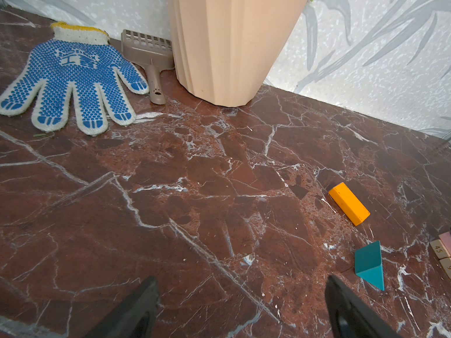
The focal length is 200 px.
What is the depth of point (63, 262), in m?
0.158
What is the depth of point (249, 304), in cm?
18.5
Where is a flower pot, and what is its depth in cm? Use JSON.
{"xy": [230, 35], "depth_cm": 24.4}
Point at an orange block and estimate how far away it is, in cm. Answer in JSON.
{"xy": [354, 209], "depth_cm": 28.6}
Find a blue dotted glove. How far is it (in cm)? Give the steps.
Location: (74, 63)
Edge pixels: (29, 57), (126, 125)
Apparent size = √((126 - 29)² + (125 - 57)²) = 118 px
Actual size ≈ 15.7 cm
Depth = focal length · actual size / apparent size = 200 · 15.7 / 118 = 26.6 cm
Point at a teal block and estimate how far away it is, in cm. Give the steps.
Location: (368, 255)
Edge pixels: (355, 268), (382, 265)
Apparent size = √((382 - 355)² + (268 - 265)²) = 27 px
Actual size ≈ 3.2 cm
Depth = focal length · actual size / apparent size = 200 · 3.2 / 27 = 23.7 cm
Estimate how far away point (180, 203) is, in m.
0.218
